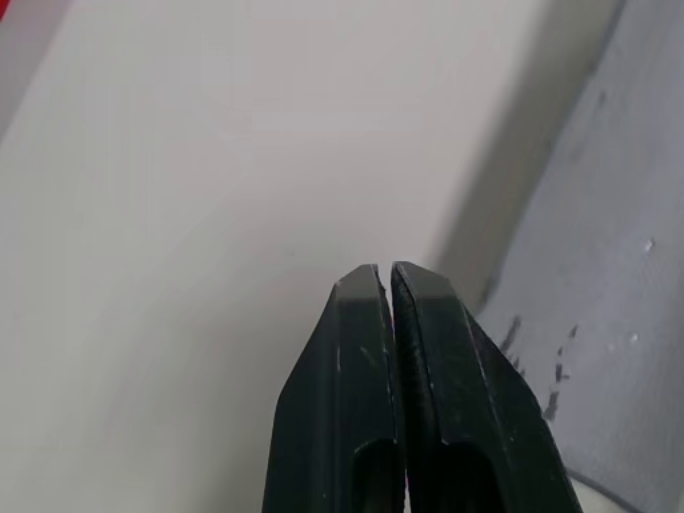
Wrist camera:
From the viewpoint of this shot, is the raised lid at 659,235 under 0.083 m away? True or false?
false
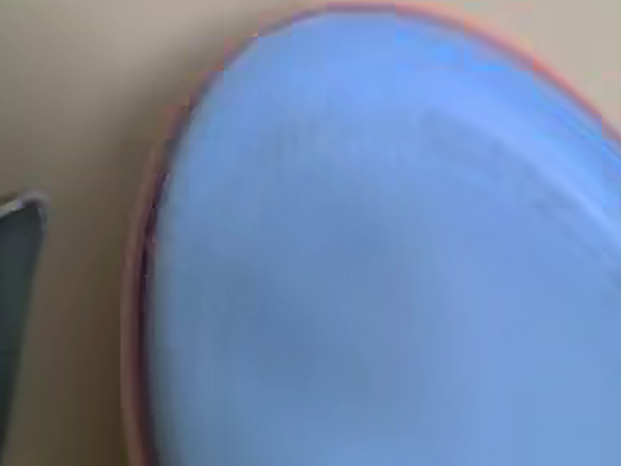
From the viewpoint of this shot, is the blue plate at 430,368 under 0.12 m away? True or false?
false
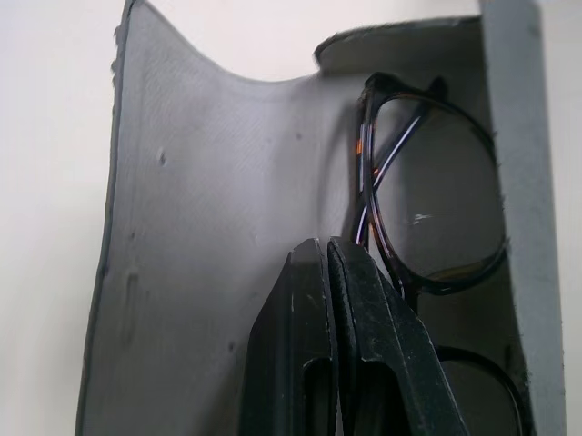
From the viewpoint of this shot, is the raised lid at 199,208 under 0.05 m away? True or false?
false
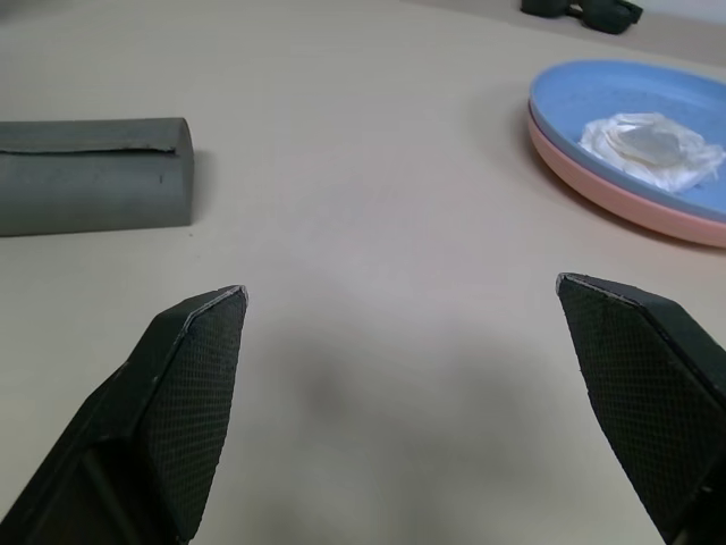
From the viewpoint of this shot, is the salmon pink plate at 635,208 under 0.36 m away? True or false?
true
